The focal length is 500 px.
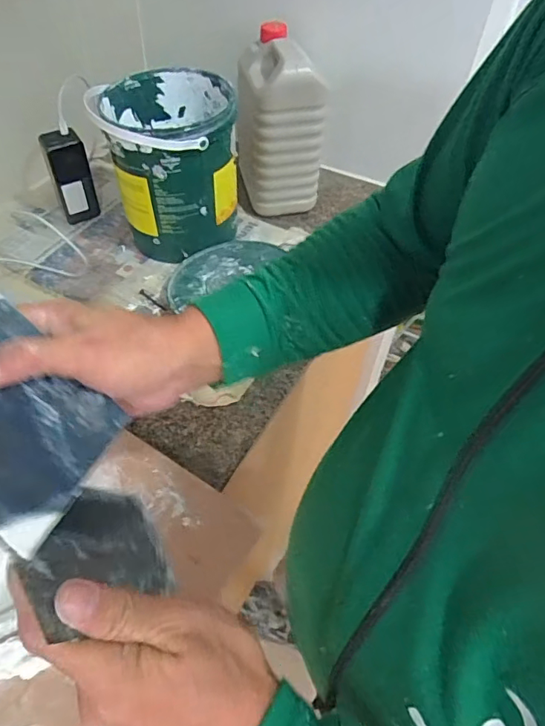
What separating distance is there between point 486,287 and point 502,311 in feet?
0.05

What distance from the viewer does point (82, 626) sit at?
23.5 centimetres

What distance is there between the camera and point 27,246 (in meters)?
0.69

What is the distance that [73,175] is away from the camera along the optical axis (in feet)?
2.19

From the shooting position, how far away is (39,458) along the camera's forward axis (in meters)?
0.27

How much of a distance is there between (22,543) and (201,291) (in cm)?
43.2

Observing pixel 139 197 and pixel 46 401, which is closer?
pixel 46 401

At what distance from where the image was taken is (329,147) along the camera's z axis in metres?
0.73

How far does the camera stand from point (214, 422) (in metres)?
0.57

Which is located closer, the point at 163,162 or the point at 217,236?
the point at 163,162

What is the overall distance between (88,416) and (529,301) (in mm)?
242

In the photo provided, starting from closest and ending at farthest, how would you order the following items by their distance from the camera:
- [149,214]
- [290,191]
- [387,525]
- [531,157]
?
[531,157] → [387,525] → [149,214] → [290,191]

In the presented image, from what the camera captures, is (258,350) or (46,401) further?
(258,350)

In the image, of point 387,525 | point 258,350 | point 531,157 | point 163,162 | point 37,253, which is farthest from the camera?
point 37,253

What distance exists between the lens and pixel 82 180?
0.68 m

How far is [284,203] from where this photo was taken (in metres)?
0.78

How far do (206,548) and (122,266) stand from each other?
0.41 meters

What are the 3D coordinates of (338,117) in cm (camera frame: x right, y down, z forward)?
(9.0, -35.4, 69.4)

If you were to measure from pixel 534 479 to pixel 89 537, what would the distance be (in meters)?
0.23

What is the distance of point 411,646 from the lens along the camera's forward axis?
0.898 ft

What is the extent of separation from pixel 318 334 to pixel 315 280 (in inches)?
1.66

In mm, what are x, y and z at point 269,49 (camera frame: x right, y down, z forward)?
(-7, -449, 673)

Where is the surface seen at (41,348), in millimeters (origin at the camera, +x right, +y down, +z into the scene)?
(-137, -10, 278)
